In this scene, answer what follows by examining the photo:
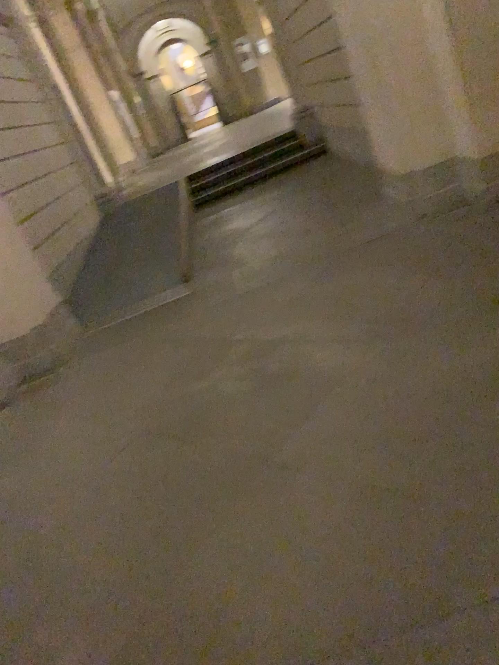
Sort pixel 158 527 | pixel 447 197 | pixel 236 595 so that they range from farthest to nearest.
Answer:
pixel 447 197 > pixel 158 527 > pixel 236 595

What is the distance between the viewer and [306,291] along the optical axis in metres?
3.45

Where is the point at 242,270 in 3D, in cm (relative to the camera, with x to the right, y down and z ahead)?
(-5, -44, 435)

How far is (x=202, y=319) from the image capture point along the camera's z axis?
12.3ft

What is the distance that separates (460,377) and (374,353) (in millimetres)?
460

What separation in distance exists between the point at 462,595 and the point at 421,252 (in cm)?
231

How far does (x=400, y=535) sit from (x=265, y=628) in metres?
0.45

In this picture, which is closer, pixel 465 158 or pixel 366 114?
pixel 465 158

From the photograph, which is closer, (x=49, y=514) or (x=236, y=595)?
(x=236, y=595)

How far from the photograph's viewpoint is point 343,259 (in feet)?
12.1

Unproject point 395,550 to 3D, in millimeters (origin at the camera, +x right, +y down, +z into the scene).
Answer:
(401, 616, 1506)

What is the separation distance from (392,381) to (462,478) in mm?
618

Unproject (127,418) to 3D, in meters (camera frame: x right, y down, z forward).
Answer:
(-0.62, 0.48, 2.84)

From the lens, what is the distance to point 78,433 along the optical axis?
9.51 ft

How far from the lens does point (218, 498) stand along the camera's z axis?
1.98 meters

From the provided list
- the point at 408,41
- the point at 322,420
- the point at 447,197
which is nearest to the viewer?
the point at 322,420

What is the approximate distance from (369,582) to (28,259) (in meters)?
3.38

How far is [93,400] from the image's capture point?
3211 millimetres

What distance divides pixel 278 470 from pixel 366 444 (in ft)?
1.08

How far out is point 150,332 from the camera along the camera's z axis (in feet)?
12.8

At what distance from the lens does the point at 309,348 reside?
9.04 ft

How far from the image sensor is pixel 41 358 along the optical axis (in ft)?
13.1

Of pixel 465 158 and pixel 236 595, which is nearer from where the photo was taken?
pixel 236 595
